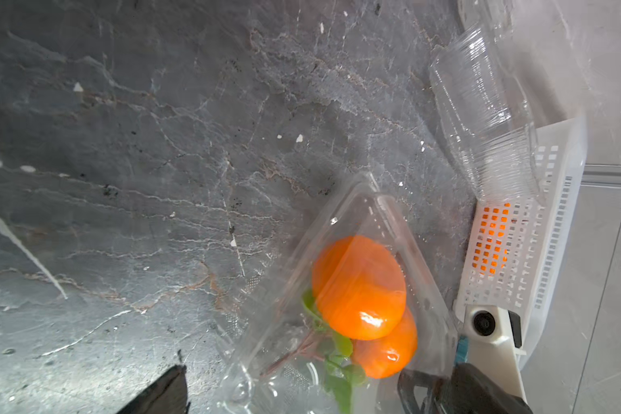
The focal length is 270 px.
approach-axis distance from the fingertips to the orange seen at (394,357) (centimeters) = 7.4
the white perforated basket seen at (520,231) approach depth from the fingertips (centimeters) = 27.4
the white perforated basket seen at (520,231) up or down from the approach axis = down
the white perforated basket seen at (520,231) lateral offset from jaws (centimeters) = right 27.6
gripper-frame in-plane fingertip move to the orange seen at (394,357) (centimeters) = right 5.2; down 7.6
